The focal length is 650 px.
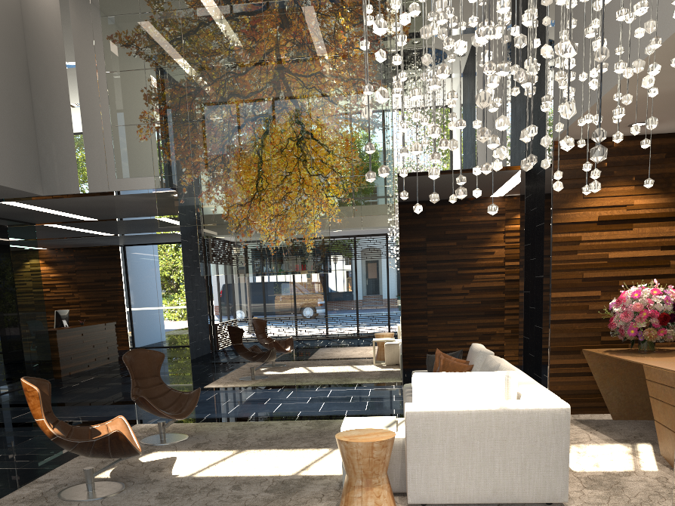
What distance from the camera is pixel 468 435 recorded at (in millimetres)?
4027

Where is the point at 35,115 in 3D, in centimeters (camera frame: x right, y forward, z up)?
(-386, 890, 171)

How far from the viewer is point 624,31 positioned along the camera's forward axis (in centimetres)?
498

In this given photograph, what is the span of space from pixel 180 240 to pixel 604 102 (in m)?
13.3

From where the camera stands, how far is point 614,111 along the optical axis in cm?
272

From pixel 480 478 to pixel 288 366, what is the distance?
15.6ft

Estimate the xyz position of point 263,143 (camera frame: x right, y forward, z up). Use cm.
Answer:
(-83, 769, 118)

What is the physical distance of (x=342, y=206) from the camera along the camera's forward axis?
759 cm

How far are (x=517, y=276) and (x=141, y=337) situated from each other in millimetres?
11071

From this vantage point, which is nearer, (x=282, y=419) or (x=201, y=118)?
(x=282, y=419)

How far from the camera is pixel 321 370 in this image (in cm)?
844

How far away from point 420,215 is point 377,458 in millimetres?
7720

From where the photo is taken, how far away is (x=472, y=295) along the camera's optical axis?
11.2 meters

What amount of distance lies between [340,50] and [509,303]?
5399 mm

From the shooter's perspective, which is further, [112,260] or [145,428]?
[112,260]

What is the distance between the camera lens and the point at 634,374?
254 inches

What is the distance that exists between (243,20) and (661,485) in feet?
20.4

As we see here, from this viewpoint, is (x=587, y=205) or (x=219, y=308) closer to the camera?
(x=587, y=205)

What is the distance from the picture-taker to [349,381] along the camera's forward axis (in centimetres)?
840

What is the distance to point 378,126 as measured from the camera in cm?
759

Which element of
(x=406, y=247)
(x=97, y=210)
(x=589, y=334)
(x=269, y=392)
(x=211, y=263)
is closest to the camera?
(x=589, y=334)

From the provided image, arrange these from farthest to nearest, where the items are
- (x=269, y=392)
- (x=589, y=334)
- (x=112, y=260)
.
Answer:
(x=112, y=260) > (x=269, y=392) > (x=589, y=334)

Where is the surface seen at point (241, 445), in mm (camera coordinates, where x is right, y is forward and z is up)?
(-912, 5971, -1807)
